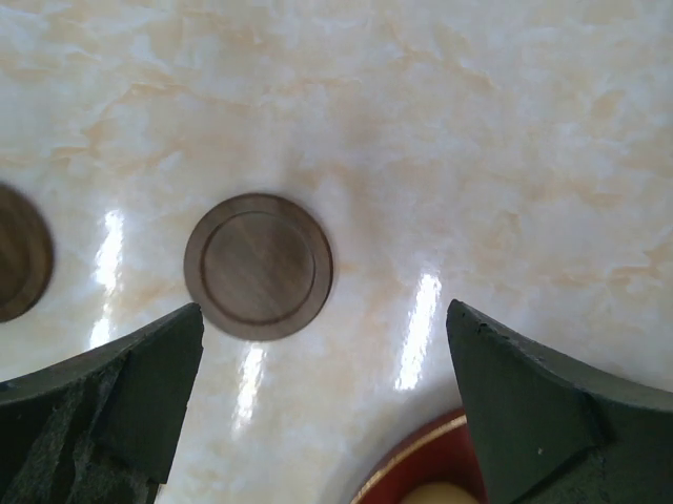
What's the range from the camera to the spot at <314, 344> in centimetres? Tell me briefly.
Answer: Roughly 25.9 centimeters from the viewpoint.
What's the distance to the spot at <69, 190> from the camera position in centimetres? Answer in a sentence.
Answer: The spot at <69, 190> sits about 24.9 centimeters away.
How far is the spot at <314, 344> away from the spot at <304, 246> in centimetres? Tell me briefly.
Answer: ~6.3 centimeters
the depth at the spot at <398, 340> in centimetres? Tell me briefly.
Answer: 25.9 centimeters or so.
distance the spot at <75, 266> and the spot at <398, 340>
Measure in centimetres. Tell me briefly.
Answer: 20.7 centimeters or so.
